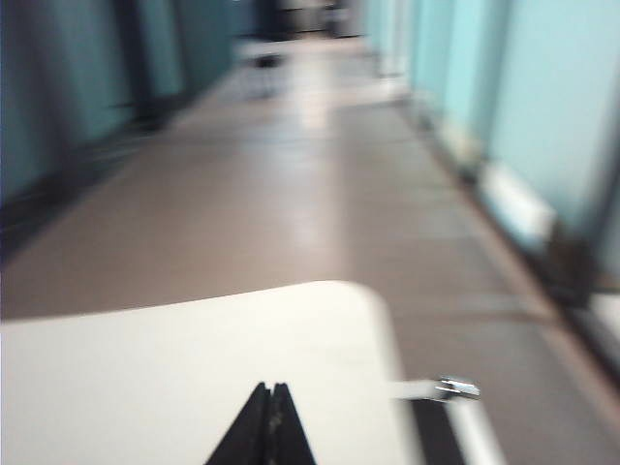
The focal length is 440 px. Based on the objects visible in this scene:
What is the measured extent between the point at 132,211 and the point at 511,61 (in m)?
2.053

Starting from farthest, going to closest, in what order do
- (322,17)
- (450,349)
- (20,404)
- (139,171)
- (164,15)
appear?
(322,17) → (164,15) → (139,171) → (450,349) → (20,404)

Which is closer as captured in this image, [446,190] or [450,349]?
[450,349]

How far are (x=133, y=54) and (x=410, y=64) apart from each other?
7.429 feet

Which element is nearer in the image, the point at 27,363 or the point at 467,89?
the point at 27,363

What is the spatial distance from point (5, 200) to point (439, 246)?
2.037m

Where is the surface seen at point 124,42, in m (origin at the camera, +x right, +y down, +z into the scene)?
(-1.433, -1.418, 3.322)

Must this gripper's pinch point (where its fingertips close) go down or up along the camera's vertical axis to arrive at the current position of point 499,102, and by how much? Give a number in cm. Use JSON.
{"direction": "up", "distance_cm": 63.4}

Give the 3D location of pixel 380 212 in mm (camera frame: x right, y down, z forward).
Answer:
(338, -97, 2301)

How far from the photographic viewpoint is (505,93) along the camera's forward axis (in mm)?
1972

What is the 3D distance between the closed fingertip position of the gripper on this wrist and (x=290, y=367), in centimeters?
25.0

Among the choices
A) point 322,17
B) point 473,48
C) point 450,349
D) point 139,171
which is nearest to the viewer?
point 450,349

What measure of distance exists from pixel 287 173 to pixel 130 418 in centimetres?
262.3

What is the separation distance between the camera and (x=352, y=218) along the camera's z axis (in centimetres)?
226.0

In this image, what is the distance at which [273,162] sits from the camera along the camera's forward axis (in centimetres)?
308.3

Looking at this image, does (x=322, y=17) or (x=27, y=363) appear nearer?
(x=27, y=363)

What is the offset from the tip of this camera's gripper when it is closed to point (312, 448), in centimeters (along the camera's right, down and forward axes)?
(0.7, 9.7, 17.9)

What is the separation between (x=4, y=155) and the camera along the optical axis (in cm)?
207.6

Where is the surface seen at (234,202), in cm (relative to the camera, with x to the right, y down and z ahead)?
(-46.1, -16.1, 251.6)

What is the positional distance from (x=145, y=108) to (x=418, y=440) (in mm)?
3885

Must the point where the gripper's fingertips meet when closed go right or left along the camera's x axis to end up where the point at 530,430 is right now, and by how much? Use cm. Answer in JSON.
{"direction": "right", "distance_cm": 55.6}

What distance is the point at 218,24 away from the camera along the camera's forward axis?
5.629 m

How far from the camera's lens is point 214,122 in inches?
164.35

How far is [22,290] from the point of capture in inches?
72.06

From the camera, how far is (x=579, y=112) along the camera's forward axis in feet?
4.689

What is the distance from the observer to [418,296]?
5.410 ft

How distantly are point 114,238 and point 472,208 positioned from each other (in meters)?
1.818
